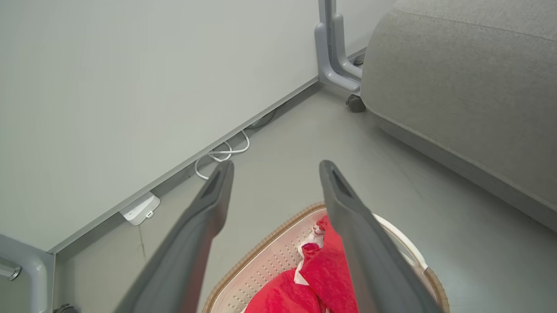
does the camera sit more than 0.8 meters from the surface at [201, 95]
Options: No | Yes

No

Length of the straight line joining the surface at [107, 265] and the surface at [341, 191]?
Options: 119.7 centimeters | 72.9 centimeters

72.9 centimeters

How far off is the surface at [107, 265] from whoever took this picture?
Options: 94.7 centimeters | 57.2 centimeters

57.2 centimeters

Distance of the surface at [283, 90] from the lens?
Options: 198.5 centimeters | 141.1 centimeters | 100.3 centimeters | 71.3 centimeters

71.3 centimeters

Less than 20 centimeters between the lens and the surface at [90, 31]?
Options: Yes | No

No

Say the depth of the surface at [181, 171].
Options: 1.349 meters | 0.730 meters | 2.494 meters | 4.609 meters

0.730 meters

